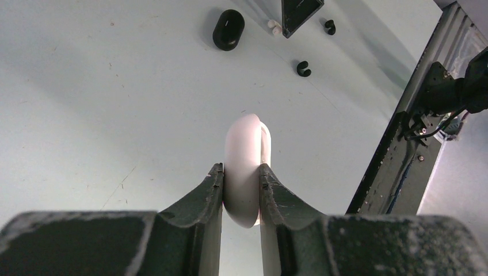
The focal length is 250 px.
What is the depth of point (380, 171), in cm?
45.3
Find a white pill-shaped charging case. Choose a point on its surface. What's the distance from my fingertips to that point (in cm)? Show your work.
Where the fingertips would meet: pixel (243, 170), depth: about 14.9 cm
White pill-shaped charging case: pixel (248, 139), depth: about 13.7 cm
Ahead = object depth - fingertip depth = 13.7 - 14.9 = -1.2 cm
Right of the fingertips: about 0.3 cm
Down from the fingertips: about -1.8 cm
Total distance = sqrt(ahead^2 + right^2 + down^2) = sqrt((-1.2)^2 + 0.3^2 + (-1.8)^2) = 2.2 cm
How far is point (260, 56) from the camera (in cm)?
40.1
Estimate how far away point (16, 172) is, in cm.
26.9
